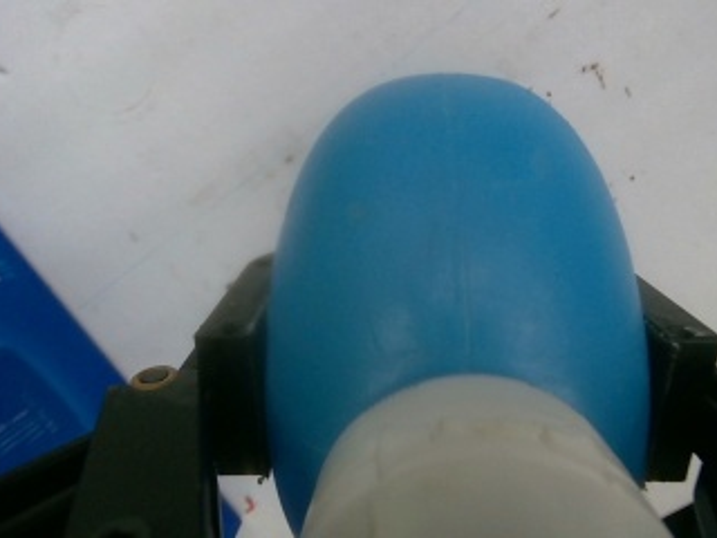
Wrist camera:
Find the blue bottle and give the pixel.
458,279
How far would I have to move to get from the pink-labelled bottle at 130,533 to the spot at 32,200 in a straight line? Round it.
This image doesn't seem to have a pink-labelled bottle in it.
How far from the camera would you say the spot at 691,158 is? Round it.
23 cm
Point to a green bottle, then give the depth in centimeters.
I don't see the green bottle anywhere in the frame.
Depth to the spot at 70,126, please. Round it.
25 cm
